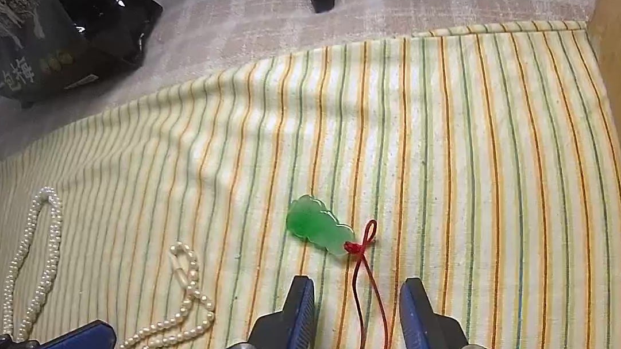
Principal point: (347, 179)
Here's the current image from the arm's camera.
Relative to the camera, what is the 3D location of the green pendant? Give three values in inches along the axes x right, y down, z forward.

-0.7, 0.4, 5.4

